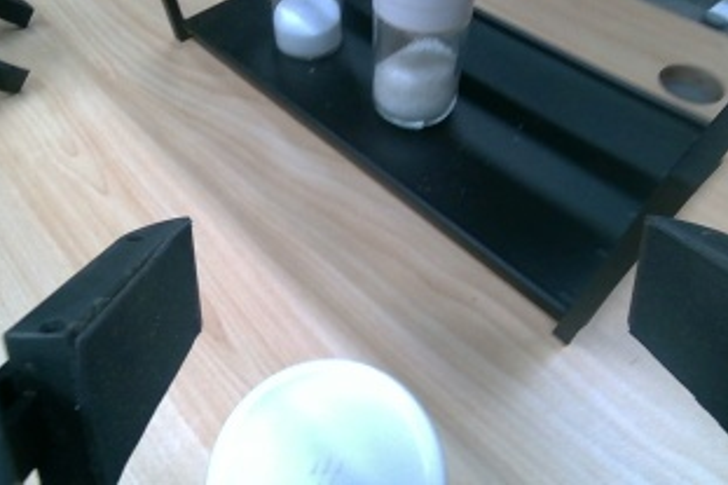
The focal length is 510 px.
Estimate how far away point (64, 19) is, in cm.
46.7
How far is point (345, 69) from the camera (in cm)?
40.1
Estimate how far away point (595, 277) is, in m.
0.23
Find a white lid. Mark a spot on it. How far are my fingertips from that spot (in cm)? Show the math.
Where the fingertips would meet: pixel (404, 233), depth ≈ 11.2 cm
White lid: pixel (326, 441), depth ≈ 13.1 cm
Ahead = object depth − fingertip depth = 13.1 − 11.2 = 1.9 cm
Right of the fingertips ≈ -1.9 cm
Down from the fingertips ≈ 5.5 cm
Straight-line distance = √(ahead² + right² + down²) = √(1.9² + (-1.9)² + 5.5²) = 6.1 cm
